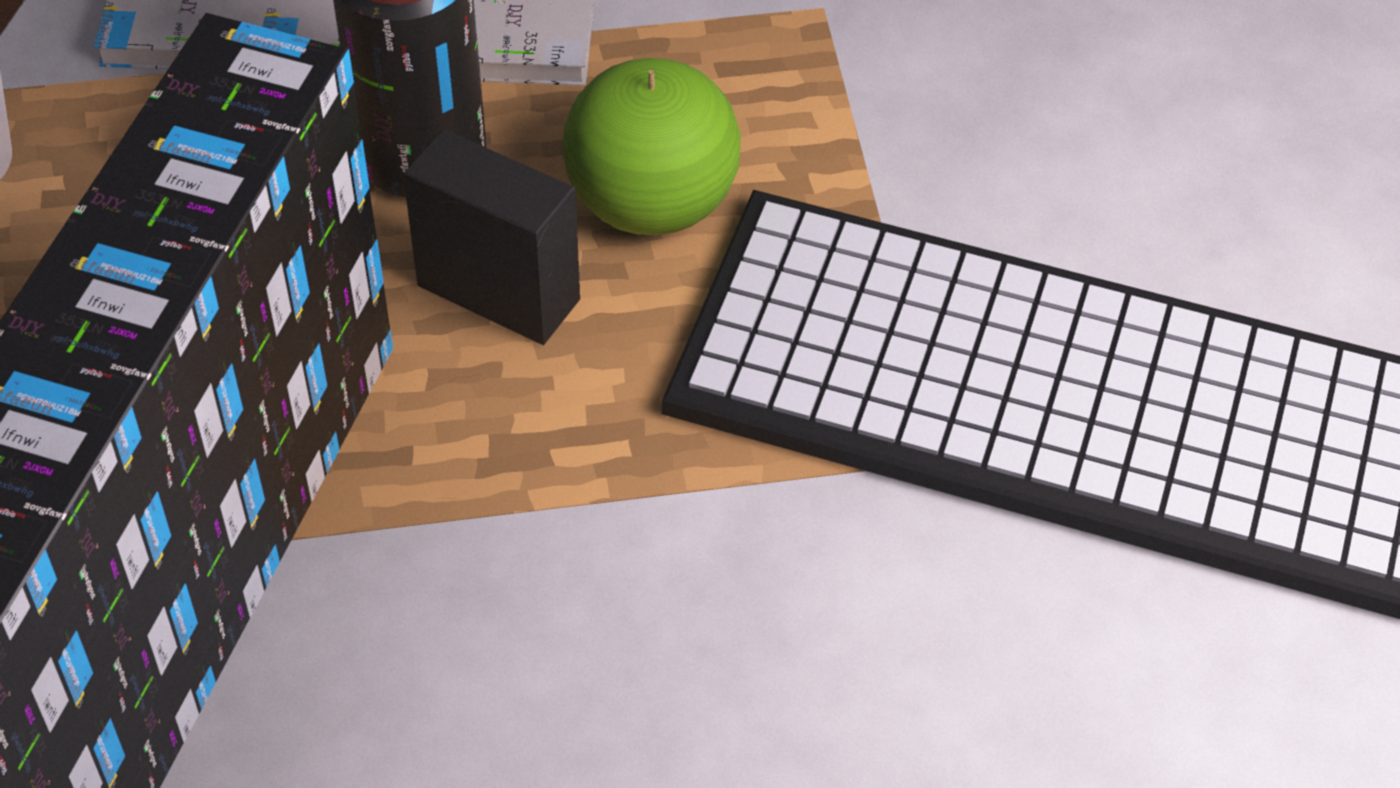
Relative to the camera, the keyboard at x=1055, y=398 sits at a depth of 1005 millimetres.
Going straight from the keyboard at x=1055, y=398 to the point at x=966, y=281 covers 74 millimetres.
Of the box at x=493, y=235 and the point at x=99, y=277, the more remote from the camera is the box at x=493, y=235.
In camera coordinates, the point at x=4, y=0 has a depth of 2303 millimetres.
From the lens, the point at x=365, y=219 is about 958 millimetres away.
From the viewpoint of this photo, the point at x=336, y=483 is 994 millimetres away.
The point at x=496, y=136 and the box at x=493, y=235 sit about 133 millimetres from each other.
